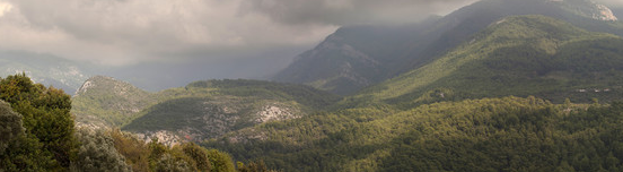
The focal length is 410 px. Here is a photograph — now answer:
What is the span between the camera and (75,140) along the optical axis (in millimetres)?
36820

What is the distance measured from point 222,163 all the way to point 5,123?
37.4m

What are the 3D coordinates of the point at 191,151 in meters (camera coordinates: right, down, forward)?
(-16.54, 8.51, 58.25)

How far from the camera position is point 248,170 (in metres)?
70.4

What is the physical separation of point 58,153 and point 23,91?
307 inches

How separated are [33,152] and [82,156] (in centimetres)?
423

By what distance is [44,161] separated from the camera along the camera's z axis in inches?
1246

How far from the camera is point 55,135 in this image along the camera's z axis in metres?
35.7

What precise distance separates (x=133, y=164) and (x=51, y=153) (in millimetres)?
10698

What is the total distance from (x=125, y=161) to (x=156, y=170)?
137 inches

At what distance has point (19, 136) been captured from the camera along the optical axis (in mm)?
29618

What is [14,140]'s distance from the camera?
97.1 ft

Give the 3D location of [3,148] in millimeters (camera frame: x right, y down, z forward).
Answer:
(-18800, 3709, 28292)

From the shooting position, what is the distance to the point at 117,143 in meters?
46.3

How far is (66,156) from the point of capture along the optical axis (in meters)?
36.5

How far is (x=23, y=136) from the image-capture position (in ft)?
98.3

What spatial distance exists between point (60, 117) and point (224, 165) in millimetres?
28947

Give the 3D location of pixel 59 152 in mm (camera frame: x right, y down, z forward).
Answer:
(-20251, 5135, 36351)
